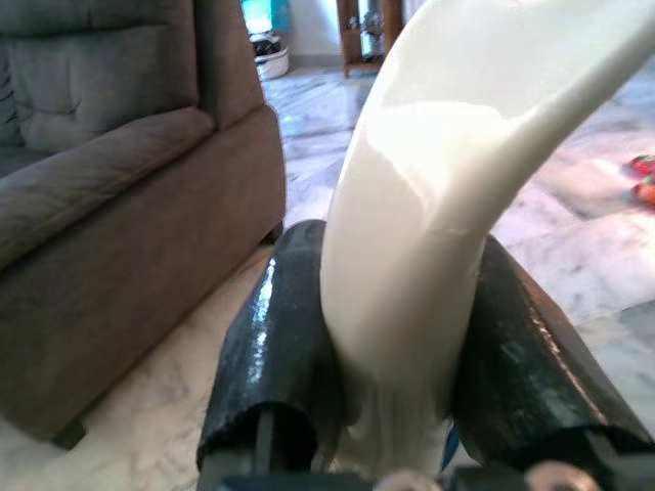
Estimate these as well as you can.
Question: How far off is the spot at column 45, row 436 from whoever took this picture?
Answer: 83.3cm

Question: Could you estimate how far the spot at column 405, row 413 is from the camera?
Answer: 6.9cm

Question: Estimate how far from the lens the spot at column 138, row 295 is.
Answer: 90.4cm

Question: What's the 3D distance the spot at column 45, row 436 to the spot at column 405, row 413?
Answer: 102.5cm

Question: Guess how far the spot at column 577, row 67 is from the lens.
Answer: 7.1cm

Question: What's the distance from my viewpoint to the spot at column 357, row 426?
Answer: 7.1cm

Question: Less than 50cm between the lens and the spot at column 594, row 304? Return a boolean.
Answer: false

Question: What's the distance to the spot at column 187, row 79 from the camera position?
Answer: 93.1cm

